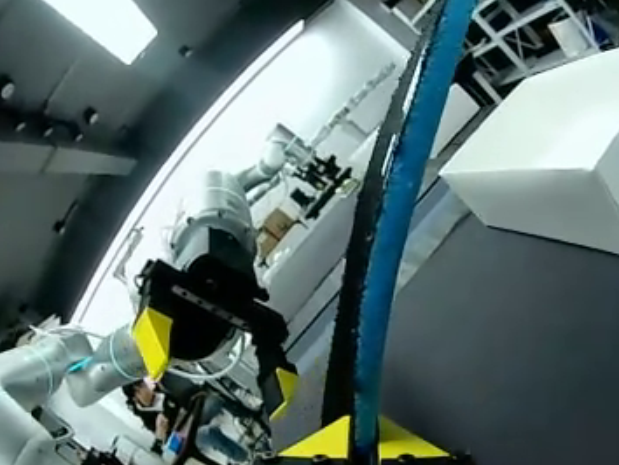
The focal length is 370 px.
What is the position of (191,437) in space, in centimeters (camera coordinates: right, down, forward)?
(-63.5, 99.8, 157.9)

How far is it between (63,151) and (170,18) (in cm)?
182.7

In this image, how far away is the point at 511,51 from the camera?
3220 millimetres

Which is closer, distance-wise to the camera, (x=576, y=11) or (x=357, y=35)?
(x=576, y=11)

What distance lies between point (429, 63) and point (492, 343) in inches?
17.52

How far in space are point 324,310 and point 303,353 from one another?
6.47 inches

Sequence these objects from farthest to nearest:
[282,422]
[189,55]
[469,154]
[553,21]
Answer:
[189,55]
[553,21]
[282,422]
[469,154]

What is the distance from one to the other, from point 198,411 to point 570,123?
2.094m

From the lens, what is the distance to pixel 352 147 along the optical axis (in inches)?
163.47

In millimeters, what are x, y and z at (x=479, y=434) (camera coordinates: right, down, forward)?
(186, 224, 332)

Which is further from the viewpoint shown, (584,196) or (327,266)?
(327,266)

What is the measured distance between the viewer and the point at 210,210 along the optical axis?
37.5 cm

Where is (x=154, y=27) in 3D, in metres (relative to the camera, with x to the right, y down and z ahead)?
(-1.050, -1.362, 1.991)

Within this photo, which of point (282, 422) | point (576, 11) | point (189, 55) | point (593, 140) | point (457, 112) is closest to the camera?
point (593, 140)

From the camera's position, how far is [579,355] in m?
0.291

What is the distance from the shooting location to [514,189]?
0.439 meters

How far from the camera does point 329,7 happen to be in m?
4.383

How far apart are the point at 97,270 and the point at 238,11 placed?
13.010ft

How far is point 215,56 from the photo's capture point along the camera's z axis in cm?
433.3

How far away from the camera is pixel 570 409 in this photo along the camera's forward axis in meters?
0.255

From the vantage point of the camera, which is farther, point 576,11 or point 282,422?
point 576,11

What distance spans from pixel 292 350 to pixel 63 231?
192.25 inches

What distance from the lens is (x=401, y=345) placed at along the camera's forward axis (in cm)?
61.5
